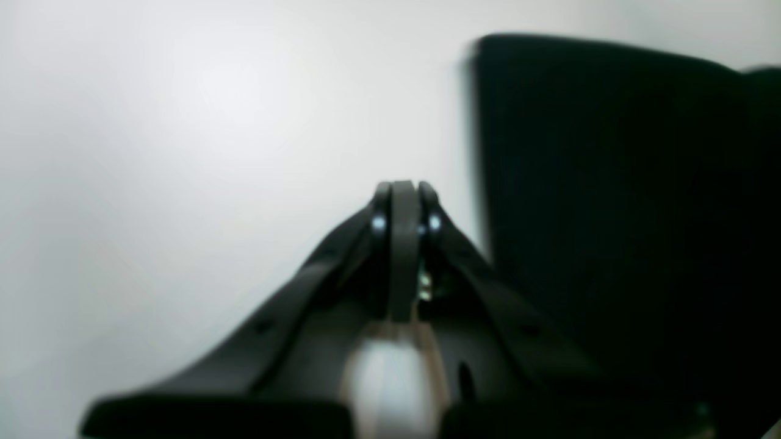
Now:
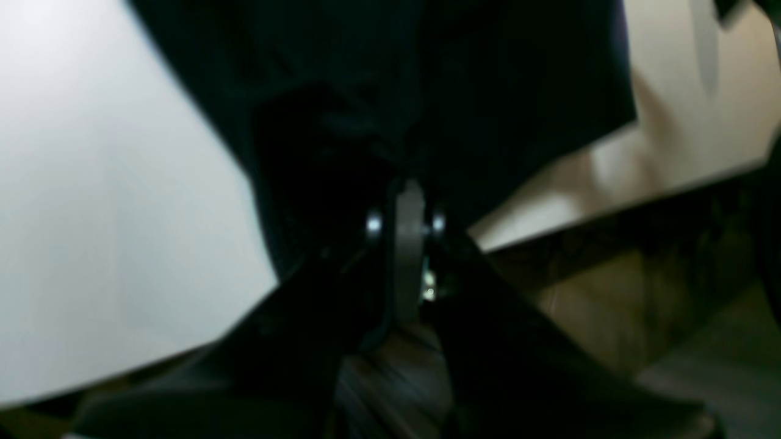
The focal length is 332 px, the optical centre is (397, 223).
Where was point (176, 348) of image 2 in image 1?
out of view
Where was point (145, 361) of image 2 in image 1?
out of view
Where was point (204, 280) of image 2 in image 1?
out of view
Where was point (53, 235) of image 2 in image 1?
out of view
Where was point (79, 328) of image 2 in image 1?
out of view
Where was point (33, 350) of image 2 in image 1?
out of view
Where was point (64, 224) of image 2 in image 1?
out of view
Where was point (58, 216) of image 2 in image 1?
out of view
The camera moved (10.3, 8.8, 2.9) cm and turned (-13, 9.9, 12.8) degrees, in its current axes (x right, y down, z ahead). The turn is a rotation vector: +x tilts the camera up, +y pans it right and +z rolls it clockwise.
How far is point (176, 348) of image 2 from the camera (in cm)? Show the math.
Match in image 1: out of view, so can't triangulate
Depth by eye: about 14.0 cm
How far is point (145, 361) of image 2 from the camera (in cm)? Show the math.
Match in image 1: out of view, so can't triangulate
Depth by eye: about 13.6 cm
